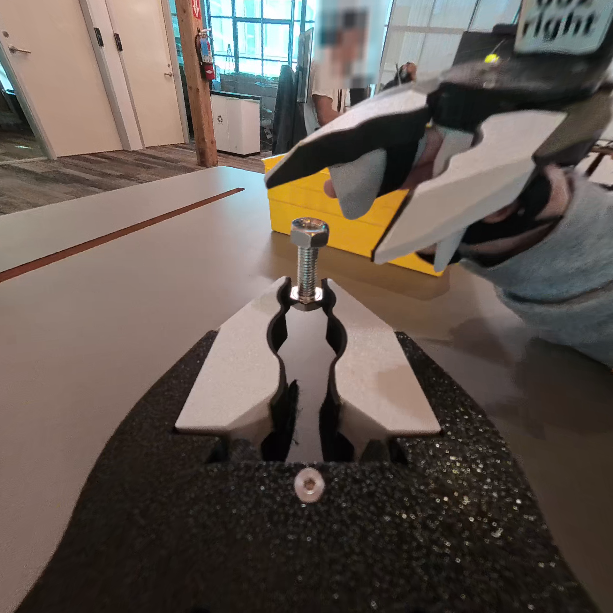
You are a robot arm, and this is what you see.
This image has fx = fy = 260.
Of the two, the grey table at (116, 315) and the silver bolt at (307, 257), the farther is the grey table.
The real-world distance between the grey table at (116, 315) and the silver hex nut at (306, 296) is approximately 206 mm.
The distance from the camera to the silver hex nut at (306, 296) is 131 mm.
For point (25, 468) versus point (439, 602), closer to the camera is point (439, 602).
The estimated depth of point (379, 102) from the camera is 140 mm.
Relative to the camera, point (179, 404) sits at a depth of 69 mm.
